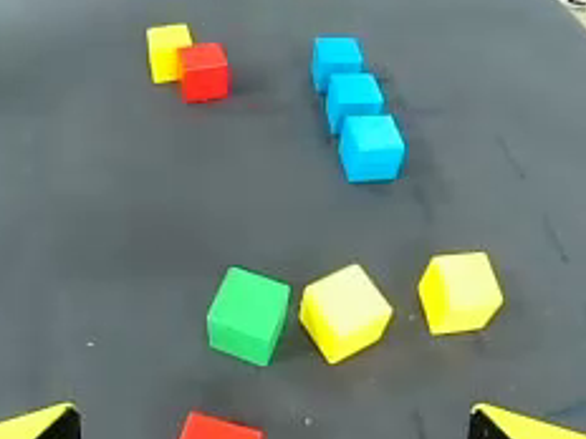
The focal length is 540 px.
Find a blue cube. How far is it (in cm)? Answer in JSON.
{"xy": [370, 142], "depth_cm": 31.0}
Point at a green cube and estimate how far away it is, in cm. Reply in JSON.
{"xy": [246, 314], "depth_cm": 23.1}
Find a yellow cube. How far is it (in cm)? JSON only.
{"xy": [347, 314], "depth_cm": 23.6}
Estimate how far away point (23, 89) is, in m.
0.361
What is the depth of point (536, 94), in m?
0.414
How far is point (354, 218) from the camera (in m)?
0.311
